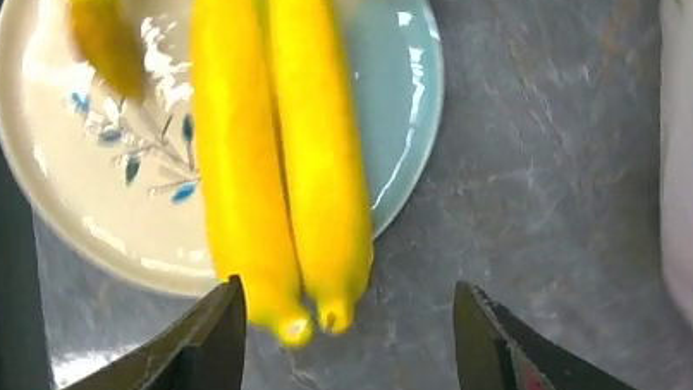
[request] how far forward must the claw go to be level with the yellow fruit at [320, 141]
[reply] Approx. 12.7 cm.
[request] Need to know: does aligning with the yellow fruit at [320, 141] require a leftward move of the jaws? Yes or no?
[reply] Yes.
